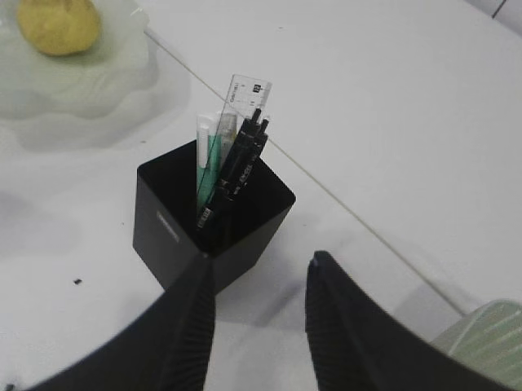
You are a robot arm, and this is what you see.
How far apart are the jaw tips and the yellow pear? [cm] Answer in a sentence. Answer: From the end effector fingertips to the yellow pear it is 36.2 centimeters.
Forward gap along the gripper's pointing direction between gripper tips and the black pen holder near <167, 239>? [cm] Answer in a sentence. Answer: To be level with the black pen holder, the gripper must still advance 11.1 centimeters.
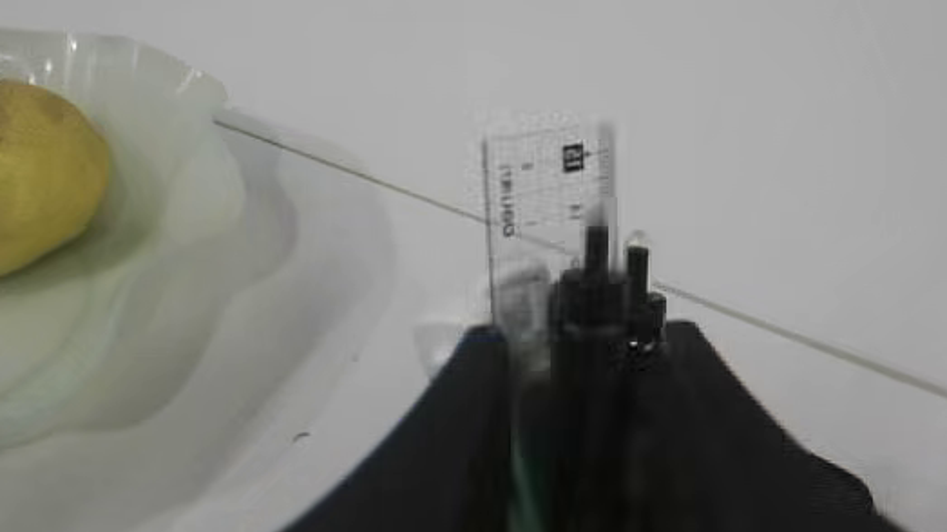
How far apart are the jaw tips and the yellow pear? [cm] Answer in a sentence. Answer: From the end effector fingertips to the yellow pear it is 26.4 centimeters.
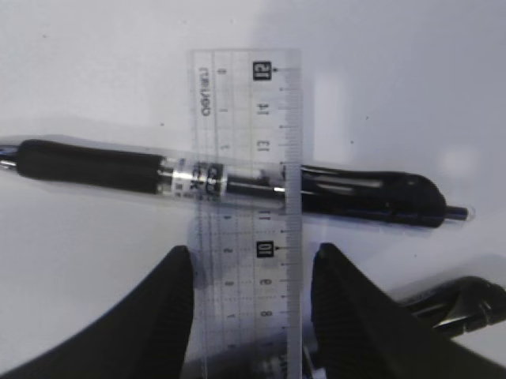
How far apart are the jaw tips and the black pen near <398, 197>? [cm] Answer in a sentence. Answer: From the end effector fingertips to the black pen near <398, 197> it is 4.8 centimeters.
